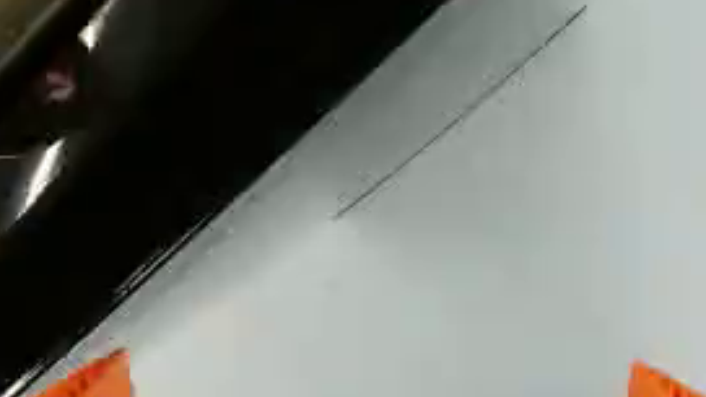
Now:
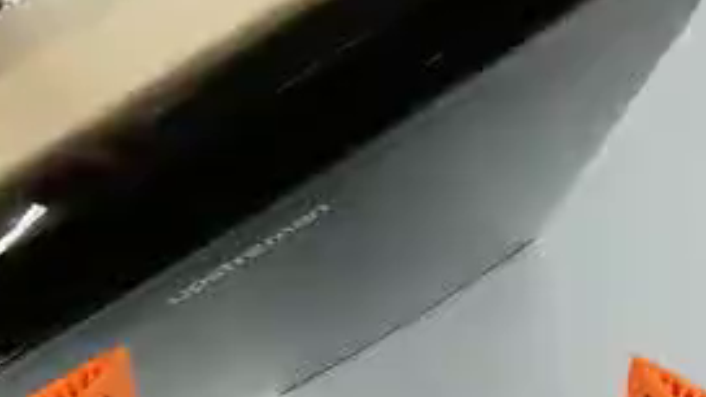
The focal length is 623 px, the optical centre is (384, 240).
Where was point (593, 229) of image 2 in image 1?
out of view
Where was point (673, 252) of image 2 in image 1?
out of view
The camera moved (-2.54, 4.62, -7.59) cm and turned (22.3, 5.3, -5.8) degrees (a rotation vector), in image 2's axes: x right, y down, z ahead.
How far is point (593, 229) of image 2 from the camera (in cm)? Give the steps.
Same point in image 1: out of view, so can't triangulate
Estimated depth ≈ 94.9 cm
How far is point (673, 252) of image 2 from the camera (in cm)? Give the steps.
Same point in image 1: out of view, so can't triangulate
Estimated depth ≈ 92.8 cm
